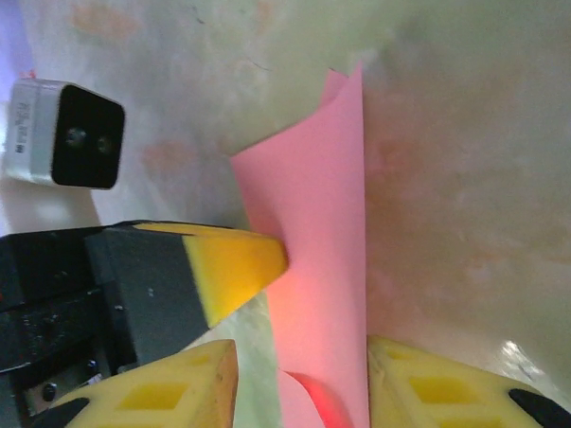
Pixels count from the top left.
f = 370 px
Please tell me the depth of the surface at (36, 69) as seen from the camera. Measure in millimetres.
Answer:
540
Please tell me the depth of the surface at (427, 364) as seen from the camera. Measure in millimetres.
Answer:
74
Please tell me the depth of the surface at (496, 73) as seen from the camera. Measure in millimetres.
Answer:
84
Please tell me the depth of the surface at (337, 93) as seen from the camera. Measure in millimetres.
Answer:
121
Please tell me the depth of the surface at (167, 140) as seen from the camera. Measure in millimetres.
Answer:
232
